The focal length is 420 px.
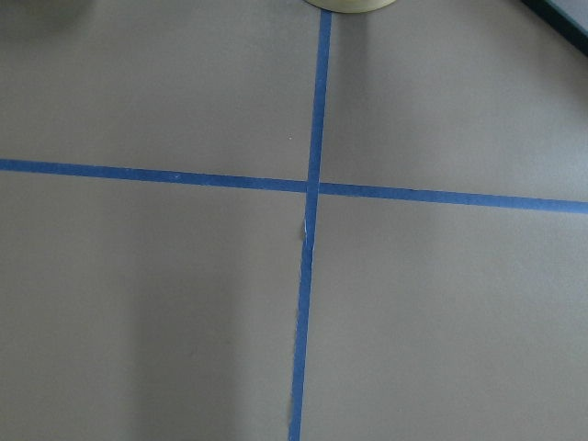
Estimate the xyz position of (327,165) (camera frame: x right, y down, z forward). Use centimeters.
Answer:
(2.8, -4.7, 37.1)

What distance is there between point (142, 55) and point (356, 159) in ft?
0.68

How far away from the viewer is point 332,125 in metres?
0.37

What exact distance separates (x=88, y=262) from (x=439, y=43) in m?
0.36

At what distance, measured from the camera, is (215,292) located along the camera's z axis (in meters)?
0.37

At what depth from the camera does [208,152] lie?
14.58 inches

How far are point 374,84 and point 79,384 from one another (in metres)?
0.36

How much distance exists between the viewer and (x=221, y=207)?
1.210ft

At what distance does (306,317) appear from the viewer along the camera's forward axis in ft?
1.20

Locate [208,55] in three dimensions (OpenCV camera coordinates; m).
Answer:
(-0.076, -0.144, 0.373)

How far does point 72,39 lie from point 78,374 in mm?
290

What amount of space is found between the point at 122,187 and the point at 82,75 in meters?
0.10

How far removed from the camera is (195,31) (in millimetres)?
374

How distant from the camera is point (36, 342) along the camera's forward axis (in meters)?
0.36

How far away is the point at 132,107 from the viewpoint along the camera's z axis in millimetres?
371

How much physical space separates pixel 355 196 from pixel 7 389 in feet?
1.12

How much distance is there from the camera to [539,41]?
0.38 m

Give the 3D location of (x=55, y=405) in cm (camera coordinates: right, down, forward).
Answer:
(-20.4, 15.9, 36.0)
